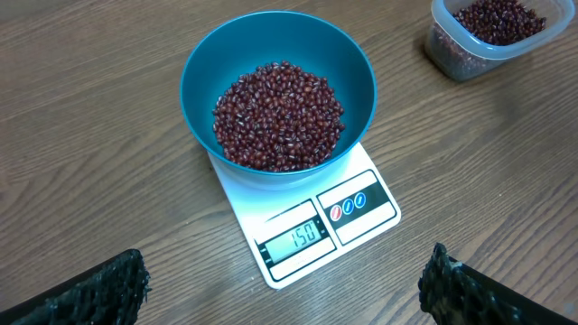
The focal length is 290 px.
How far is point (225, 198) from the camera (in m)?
0.31
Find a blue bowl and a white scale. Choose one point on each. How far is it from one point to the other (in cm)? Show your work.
Blue bowl: pixel (267, 36), depth: about 29.6 cm
White scale: pixel (310, 219), depth: about 29.0 cm
Difference in the image plane: about 18.9 cm
Depth difference = 29.6 - 29.0 = 0.6 cm
Total distance = sqrt(difference in the image plane^2 + depth difference^2) = sqrt(18.9^2 + 0.6^2) = 18.9 cm
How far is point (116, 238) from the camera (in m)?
0.29
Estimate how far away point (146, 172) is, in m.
0.32
